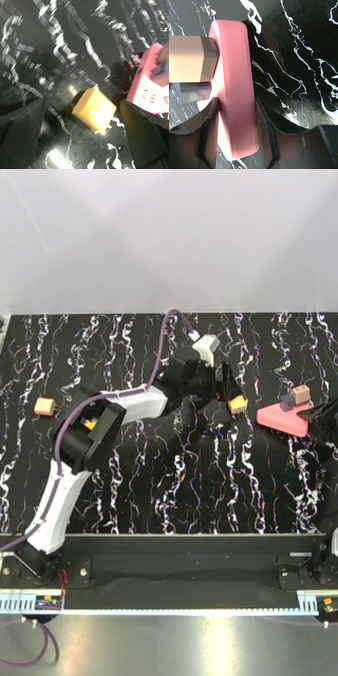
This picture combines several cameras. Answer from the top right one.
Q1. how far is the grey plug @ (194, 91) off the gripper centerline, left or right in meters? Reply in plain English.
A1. The left/right displacement of the grey plug @ (194, 91) relative to the tool tip is 0.047 metres left.

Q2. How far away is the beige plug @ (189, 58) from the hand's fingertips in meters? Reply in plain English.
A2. Distance from the claw tips to the beige plug @ (189, 58) is estimated at 0.064 metres.

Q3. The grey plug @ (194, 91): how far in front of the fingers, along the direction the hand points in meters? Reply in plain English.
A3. The forward offset of the grey plug @ (194, 91) from the gripper's fingertips along the tool axis is 0.011 metres.

